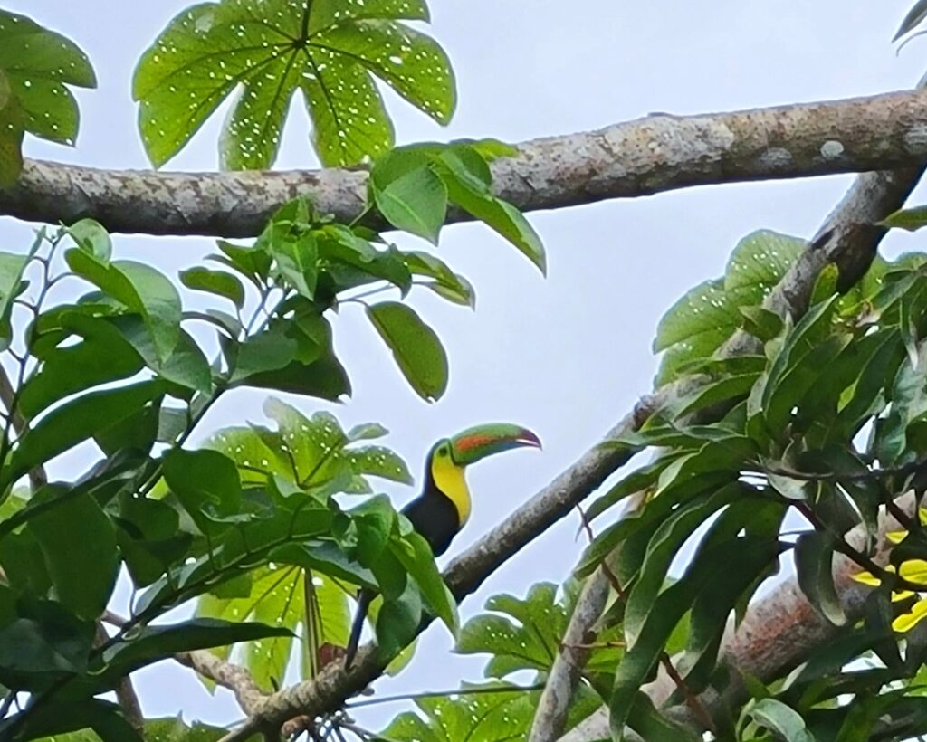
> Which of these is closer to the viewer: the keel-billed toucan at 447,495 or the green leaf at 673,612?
The green leaf.
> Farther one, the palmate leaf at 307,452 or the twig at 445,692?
The palmate leaf.
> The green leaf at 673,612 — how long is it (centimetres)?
26 cm.
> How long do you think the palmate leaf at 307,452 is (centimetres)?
33 cm.
